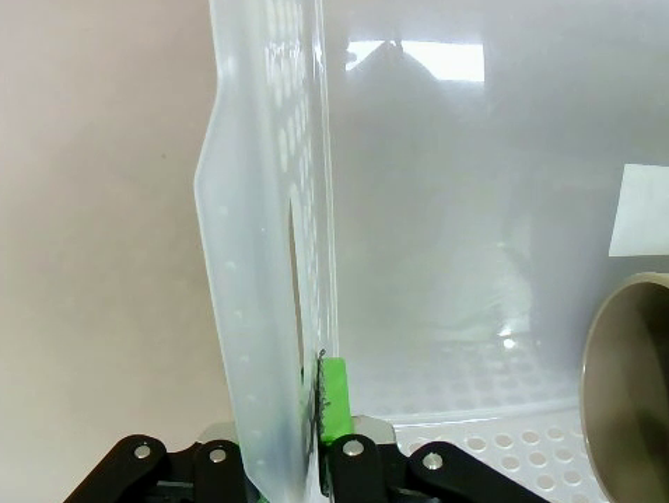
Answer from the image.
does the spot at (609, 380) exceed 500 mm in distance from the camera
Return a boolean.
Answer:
false
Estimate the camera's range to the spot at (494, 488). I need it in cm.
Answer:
9.2
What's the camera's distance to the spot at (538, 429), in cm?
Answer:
21.2
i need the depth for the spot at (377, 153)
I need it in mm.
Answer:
172
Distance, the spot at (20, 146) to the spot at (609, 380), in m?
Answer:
0.261
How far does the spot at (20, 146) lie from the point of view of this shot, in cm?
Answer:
16.8
